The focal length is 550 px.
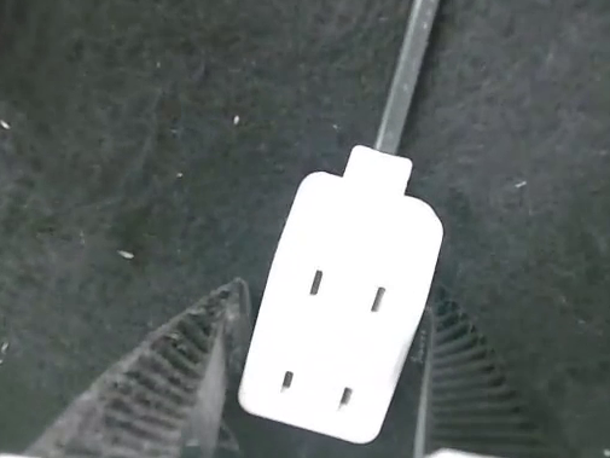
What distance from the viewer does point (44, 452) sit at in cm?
8.0

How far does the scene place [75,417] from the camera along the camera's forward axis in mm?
87

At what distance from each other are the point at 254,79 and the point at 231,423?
80 mm

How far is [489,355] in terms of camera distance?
0.10m

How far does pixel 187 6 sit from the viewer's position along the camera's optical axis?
0.11m

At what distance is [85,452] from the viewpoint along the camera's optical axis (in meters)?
0.08

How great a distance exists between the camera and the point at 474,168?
11.1cm

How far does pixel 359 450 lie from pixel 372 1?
0.324ft

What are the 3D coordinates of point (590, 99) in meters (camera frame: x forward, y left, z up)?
(0.106, -0.054, 0.024)

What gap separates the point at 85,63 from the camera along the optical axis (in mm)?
111

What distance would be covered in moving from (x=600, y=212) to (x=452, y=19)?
0.05 m

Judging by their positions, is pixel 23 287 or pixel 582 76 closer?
pixel 582 76

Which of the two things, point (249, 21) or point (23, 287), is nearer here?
point (249, 21)

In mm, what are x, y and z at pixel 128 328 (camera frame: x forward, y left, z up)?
(128, 41, -23)

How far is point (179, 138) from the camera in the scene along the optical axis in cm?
11.4

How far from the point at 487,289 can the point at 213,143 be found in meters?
0.07

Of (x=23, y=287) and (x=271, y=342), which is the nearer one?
(x=271, y=342)

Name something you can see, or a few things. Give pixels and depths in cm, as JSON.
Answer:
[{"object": "outlet block", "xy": [346, 272], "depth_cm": 10.2}]
